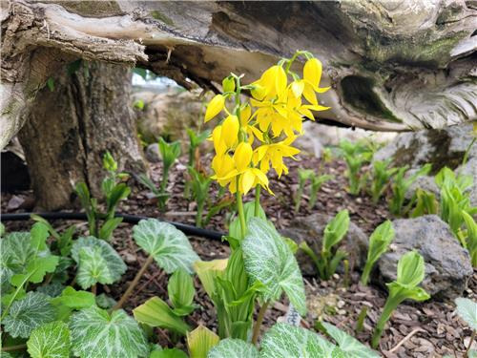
Prompt: Does the gray stone at [433, 254] sit beyond the 200 centimetres mark from the camera?
Response: Nope.

Prompt: Determine whether the green sprout at [403, 289] is positioned farther from the camera than the flower cluster.
Response: Yep.

Prompt: Is the point at [400, 35] nearer to the point the photo was taken from than the green leaf at [273, 263]?
Response: Nope.

